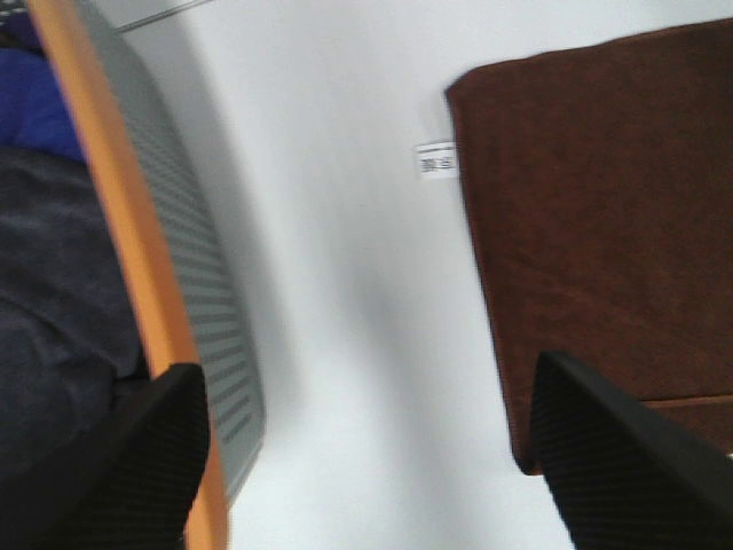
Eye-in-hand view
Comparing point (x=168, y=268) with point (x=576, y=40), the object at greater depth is point (x=576, y=40).
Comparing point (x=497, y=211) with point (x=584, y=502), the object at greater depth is point (x=497, y=211).
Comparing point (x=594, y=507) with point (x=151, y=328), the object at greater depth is point (x=151, y=328).
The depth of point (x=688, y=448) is 8.2cm.
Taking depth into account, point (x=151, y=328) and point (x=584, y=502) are 17.3cm apart.
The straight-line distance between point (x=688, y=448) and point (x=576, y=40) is 41.0cm.
